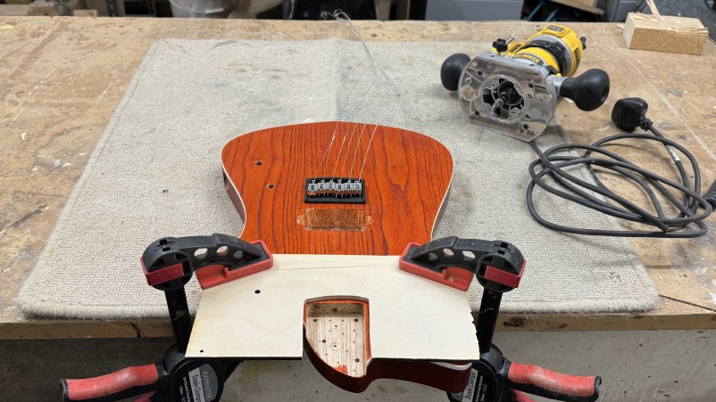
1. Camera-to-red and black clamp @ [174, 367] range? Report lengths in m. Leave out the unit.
0.788
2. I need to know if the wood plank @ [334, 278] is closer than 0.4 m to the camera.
No
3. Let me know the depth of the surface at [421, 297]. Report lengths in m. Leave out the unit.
0.814
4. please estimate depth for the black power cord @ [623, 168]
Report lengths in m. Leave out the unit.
1.110
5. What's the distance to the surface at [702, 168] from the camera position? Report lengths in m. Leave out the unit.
1.120
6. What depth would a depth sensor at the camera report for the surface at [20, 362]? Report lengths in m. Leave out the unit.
0.957
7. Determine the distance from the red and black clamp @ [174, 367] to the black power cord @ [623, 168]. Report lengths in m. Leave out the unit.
0.701
